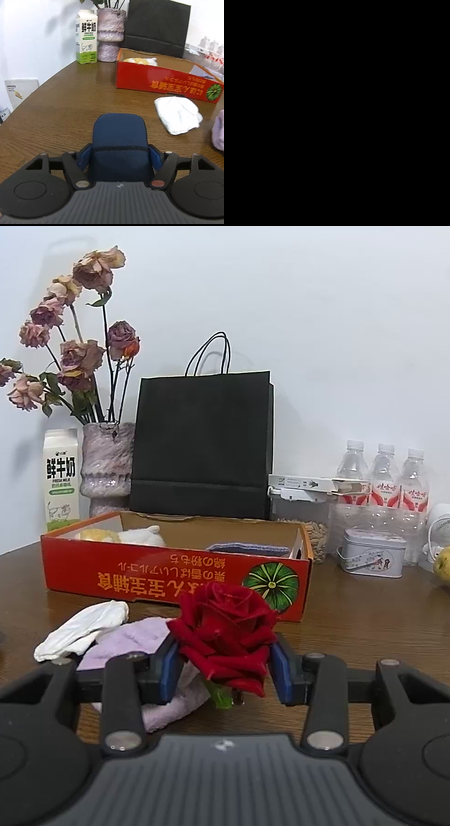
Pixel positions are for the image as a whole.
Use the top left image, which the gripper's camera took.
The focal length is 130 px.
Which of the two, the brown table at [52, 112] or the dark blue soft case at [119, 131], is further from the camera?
brown table
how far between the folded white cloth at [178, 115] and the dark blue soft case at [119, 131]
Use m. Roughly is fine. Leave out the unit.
0.13
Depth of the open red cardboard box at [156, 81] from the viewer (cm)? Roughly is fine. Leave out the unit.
30
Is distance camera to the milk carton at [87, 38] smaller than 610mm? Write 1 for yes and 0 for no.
1
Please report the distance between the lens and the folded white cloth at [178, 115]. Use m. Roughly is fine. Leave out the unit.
0.21
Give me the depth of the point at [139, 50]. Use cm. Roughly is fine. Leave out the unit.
48
